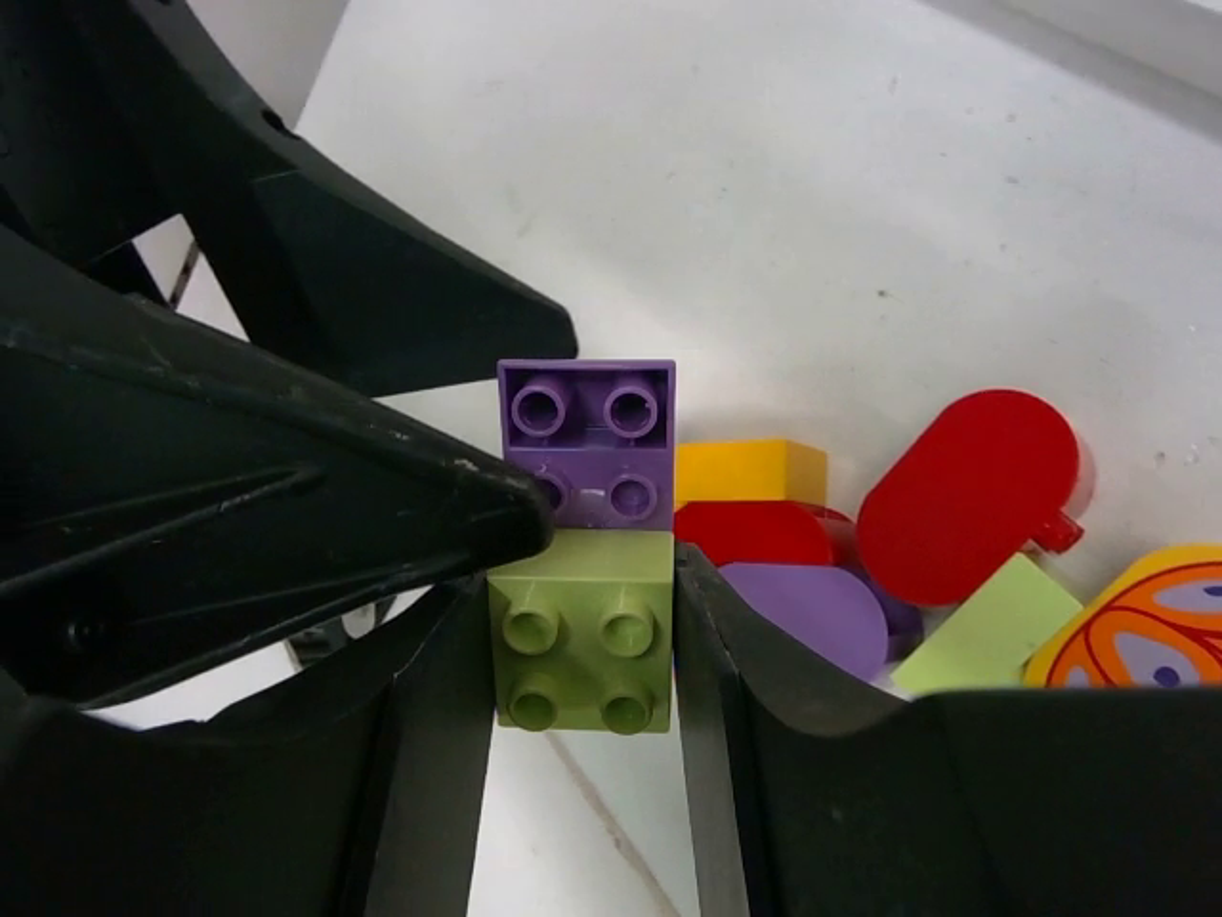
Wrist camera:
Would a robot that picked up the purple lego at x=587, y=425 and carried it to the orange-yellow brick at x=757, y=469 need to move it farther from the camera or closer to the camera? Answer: Farther.
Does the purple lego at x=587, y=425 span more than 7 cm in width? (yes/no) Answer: No.
